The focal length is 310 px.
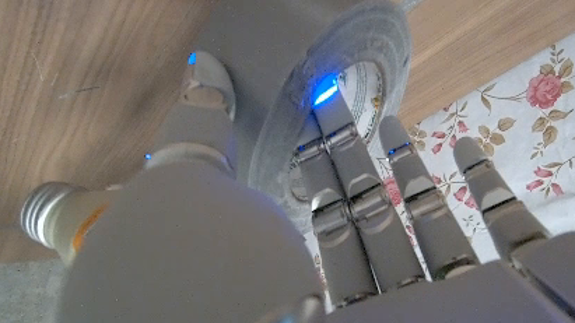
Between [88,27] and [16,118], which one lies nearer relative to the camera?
[88,27]

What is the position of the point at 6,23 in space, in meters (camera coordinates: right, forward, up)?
(-0.194, 0.279, 0.086)

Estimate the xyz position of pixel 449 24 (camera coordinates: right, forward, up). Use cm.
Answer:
(18.2, 34.1, 14.0)

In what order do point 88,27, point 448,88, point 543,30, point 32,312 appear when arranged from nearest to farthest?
1. point 88,27
2. point 543,30
3. point 448,88
4. point 32,312

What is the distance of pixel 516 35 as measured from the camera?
0.368 meters

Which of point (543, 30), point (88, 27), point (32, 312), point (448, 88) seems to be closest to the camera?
point (88, 27)

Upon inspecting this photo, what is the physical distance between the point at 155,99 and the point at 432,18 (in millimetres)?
309

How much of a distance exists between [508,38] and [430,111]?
146 millimetres

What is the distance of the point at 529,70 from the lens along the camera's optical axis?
41.0 centimetres

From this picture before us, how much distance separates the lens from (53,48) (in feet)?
0.993

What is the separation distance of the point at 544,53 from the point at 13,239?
0.913 meters

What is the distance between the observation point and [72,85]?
1.125 ft

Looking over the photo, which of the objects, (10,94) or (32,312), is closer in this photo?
(10,94)

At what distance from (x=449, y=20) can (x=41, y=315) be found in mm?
907

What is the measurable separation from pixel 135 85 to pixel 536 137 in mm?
497

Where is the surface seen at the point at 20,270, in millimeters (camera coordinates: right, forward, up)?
(-552, 748, -220)

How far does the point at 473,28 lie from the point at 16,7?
409mm

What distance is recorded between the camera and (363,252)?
3.80 inches

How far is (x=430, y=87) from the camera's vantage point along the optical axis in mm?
436

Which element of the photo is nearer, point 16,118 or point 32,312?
point 16,118

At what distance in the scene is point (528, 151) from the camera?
0.393m

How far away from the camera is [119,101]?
37.2 cm

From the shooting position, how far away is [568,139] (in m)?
0.359
